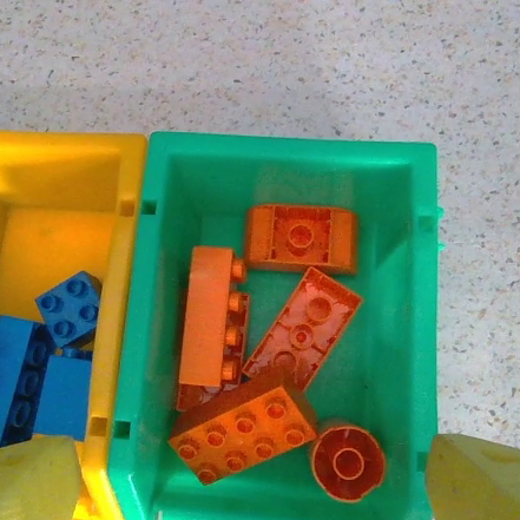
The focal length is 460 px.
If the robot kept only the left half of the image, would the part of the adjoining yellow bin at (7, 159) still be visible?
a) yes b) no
a
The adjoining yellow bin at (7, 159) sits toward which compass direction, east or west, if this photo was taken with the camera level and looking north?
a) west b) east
a
